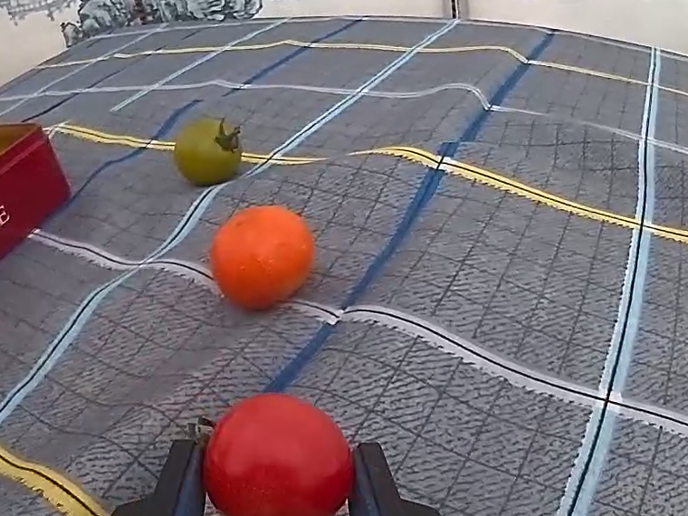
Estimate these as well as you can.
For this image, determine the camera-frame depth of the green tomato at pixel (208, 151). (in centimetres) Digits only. 28.7
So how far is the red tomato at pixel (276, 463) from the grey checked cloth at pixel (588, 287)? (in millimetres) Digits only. 157
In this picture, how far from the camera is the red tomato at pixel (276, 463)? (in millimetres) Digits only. 104
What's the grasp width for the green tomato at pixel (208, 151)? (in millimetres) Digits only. 39
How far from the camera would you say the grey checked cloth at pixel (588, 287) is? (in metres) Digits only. 0.194
